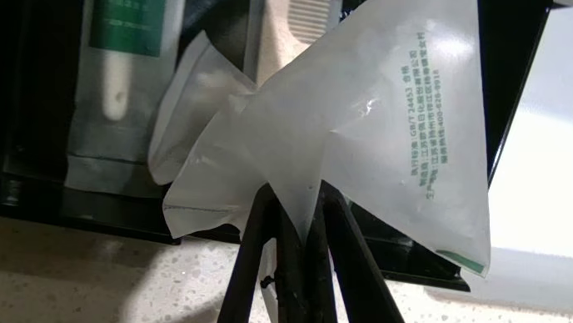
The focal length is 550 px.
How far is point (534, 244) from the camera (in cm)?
45.1
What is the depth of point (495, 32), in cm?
22.0
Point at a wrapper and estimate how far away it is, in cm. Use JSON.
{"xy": [306, 1], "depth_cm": 22.8}
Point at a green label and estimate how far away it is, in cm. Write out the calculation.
Position in the image: (125, 39)
Edges: (93, 9), (162, 17)
Apparent size = sqrt((162 - 93)^2 + (17 - 9)^2) = 69 px
Actual size: about 2.6 cm
Distance = focal length * actual size / apparent size = 550 * 2.6 / 69 = 20.7 cm
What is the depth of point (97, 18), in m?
0.21
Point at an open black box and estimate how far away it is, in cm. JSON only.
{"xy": [7, 79], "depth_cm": 21.2}
